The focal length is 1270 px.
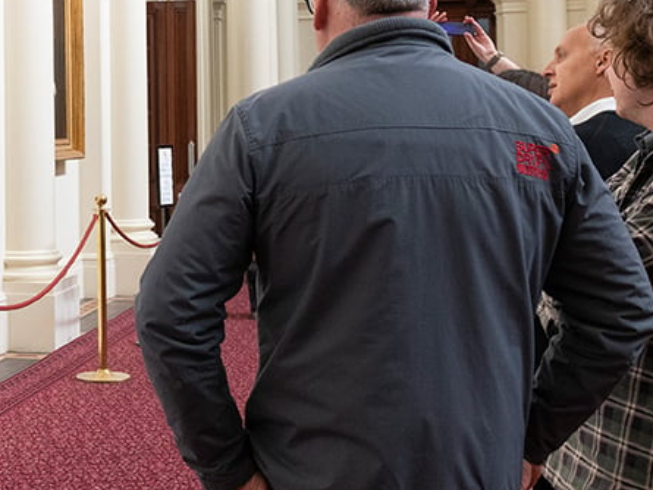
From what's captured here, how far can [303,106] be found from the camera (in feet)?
6.74

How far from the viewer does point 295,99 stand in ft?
6.76

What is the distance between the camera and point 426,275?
6.68 feet

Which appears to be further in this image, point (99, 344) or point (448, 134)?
point (99, 344)

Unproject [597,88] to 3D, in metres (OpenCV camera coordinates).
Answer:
(0.75, -0.44, 3.72)

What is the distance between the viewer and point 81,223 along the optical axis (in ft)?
38.3

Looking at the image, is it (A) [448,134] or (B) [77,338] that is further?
(B) [77,338]

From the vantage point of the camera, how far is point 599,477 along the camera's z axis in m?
2.50

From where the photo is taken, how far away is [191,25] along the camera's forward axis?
13691mm

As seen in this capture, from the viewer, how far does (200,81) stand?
49.6ft

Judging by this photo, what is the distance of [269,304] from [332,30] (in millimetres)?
493

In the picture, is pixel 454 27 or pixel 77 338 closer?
pixel 454 27

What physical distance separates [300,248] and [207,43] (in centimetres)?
1375

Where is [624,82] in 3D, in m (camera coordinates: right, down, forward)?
(0.59, -0.33, 2.66)

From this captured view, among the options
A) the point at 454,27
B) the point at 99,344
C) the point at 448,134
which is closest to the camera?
the point at 448,134

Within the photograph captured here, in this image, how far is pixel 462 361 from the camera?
2074mm

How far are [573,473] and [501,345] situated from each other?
57cm

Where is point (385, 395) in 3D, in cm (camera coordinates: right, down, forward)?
(9, 23, 203)

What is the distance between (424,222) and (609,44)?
0.88 m

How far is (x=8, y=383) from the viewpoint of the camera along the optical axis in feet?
26.5

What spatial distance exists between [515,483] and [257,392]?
17.3 inches

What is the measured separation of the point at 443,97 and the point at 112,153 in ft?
35.5

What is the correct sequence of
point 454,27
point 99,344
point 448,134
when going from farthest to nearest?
point 99,344 > point 454,27 > point 448,134
